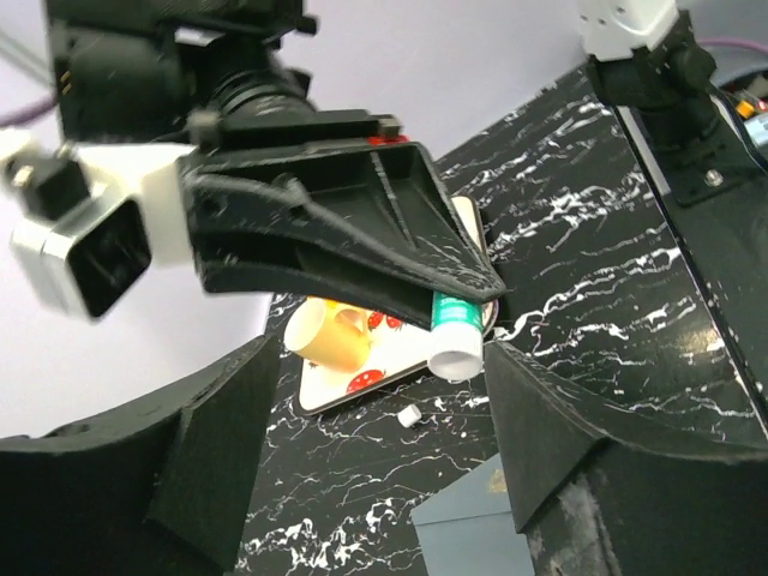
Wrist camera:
Robot, is the small white cap seen at (408, 415) under 9 inches from your finger tips? Return JSON.
Answer: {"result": false}
